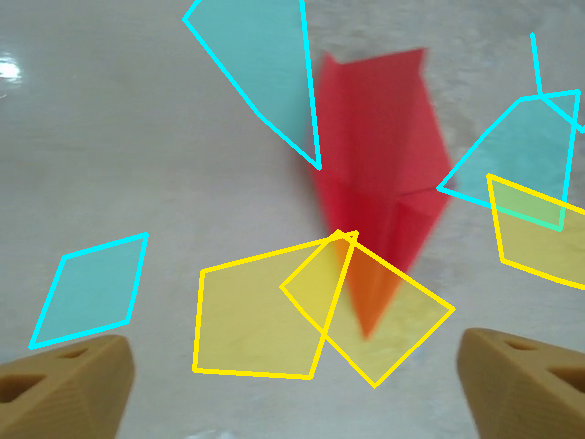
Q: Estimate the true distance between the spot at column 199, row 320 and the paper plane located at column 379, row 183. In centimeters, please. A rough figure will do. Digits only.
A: 15
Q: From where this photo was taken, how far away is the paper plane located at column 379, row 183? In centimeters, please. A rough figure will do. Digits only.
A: 24
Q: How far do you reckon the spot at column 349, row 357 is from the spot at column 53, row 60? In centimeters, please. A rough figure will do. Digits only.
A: 29
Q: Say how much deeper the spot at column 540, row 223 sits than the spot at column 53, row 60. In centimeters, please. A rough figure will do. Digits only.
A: 6
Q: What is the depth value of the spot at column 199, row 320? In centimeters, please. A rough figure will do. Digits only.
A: 23
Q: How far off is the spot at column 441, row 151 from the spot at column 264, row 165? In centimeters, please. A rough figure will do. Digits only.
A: 14
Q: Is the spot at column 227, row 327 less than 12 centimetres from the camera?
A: nope
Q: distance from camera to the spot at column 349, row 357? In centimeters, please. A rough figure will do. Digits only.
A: 24
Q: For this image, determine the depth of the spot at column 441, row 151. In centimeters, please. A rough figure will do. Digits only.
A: 28
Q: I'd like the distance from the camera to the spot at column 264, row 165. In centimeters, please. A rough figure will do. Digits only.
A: 26
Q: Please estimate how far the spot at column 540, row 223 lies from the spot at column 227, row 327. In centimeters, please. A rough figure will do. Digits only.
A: 27
